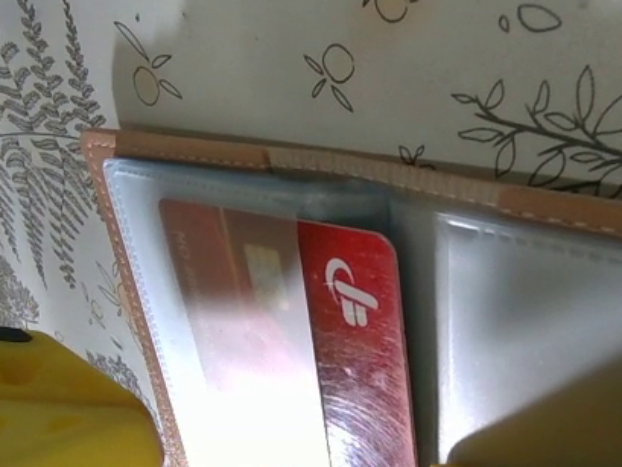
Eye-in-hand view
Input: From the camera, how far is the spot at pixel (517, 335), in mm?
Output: Around 78 millimetres.
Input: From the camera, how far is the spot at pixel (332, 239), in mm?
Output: Around 89 millimetres.
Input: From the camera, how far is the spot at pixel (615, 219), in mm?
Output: Around 66 millimetres.
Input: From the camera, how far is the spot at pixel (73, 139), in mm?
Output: Around 156 millimetres.
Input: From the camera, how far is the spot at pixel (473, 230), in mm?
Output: Around 77 millimetres.
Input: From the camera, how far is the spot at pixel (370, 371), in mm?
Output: Around 95 millimetres.
